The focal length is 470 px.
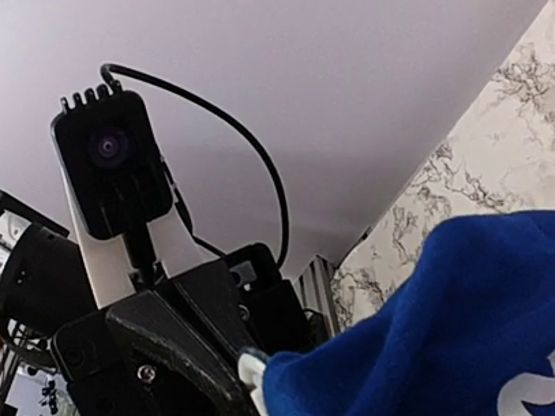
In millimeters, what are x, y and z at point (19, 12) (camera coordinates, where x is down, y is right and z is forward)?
(-251, -339, 516)

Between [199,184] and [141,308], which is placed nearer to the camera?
[141,308]

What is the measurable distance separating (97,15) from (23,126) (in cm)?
18.6

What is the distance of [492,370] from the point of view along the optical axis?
92 mm

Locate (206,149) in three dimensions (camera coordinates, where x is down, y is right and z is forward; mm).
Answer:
(-78, -94, 618)

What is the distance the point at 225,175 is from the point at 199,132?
69 millimetres

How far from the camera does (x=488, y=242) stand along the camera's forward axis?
99 mm

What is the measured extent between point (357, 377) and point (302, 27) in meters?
0.531

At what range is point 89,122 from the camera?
0.156 m

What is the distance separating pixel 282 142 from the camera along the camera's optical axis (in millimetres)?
615

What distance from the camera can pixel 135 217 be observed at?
168 millimetres

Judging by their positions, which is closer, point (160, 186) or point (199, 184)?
point (160, 186)

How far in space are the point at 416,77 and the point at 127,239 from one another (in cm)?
50.2

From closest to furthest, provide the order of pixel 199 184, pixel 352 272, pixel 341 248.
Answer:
1. pixel 352 272
2. pixel 199 184
3. pixel 341 248

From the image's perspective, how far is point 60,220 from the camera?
65.0cm

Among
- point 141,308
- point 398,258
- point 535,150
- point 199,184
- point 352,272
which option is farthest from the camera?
point 199,184

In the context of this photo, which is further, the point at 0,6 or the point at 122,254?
the point at 0,6

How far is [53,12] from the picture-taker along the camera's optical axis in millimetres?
521

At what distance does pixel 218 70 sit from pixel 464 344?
528 mm

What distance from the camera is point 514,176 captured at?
0.391 metres

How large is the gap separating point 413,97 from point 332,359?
0.563 meters

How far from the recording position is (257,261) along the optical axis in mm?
204

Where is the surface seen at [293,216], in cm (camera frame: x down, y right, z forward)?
(1.2, 2.3, 66.5)
